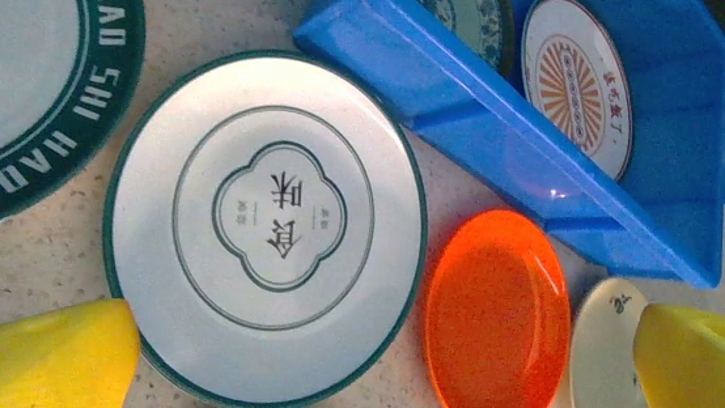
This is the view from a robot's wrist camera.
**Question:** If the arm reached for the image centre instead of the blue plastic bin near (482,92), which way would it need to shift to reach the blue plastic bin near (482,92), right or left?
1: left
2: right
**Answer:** 2

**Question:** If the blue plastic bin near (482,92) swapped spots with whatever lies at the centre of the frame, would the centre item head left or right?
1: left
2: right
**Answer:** 2

